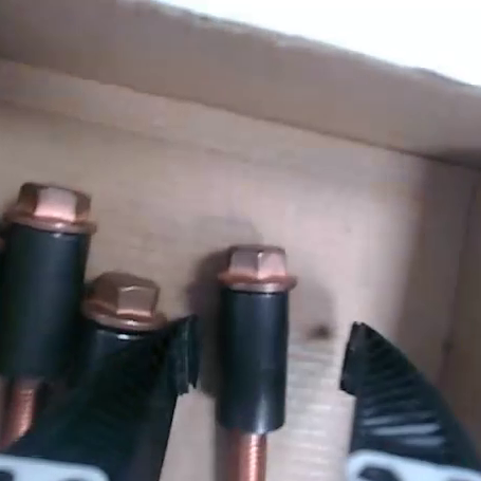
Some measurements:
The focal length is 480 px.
Width across the copper-coloured metal bolt @ (119, 301), please.

0.6 inches

